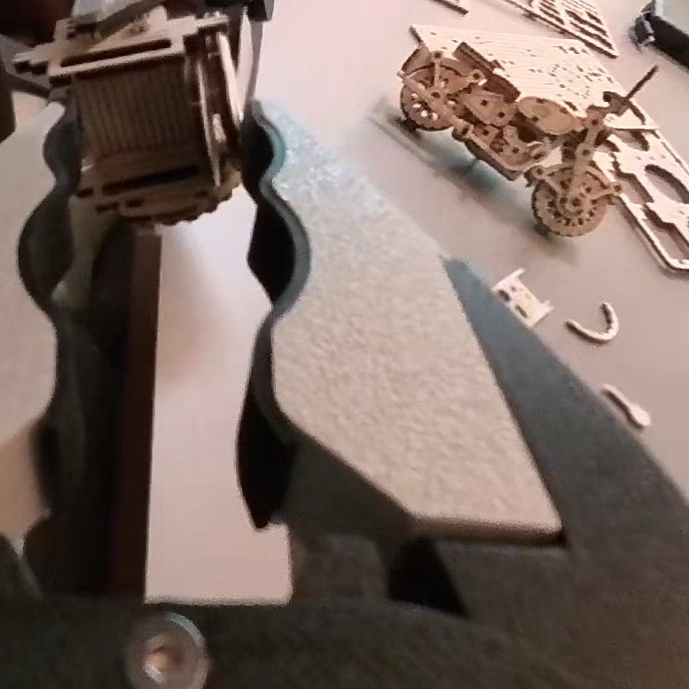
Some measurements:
What's the distance from my viewpoint to the spot at 311,175? Reply in plain English.
In this image, the depth of the spot at 311,175 is roughly 0.107m.
How far off is the spot at 144,473 from whoever took this picture? Reply in plain English.
Looking through the camera, the spot at 144,473 is about 0.221m away.
Is the spot at 356,58 or the spot at 673,534 the nearer one? Reply in plain English.
Checking the spot at 356,58 against the spot at 673,534, the one with less depth is the spot at 673,534.
The spot at 92,136 — depth? Reply in plain English.
Judging by eye, the spot at 92,136 is 0.128m from the camera.
